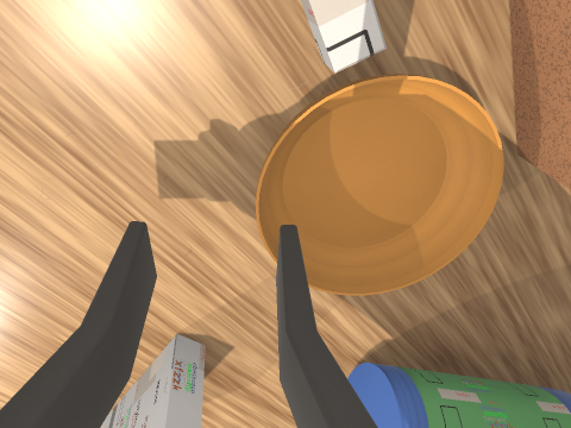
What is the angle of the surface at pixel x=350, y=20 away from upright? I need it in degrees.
90
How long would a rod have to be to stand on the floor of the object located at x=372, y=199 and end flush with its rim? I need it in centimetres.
1.8
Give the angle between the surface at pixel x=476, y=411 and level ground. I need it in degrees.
79
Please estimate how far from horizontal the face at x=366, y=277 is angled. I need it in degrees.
65
